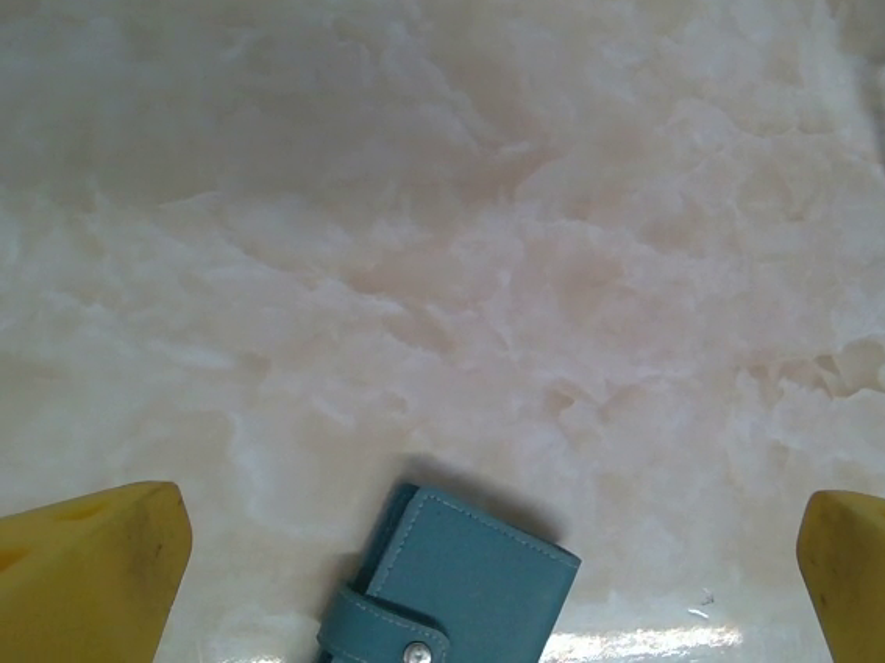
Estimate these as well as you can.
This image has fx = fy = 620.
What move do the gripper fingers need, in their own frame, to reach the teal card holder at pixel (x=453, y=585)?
left by 1.4 cm; down by 11.9 cm; forward by 8.2 cm
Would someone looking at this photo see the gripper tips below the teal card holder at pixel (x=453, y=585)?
no
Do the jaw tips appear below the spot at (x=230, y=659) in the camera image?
no
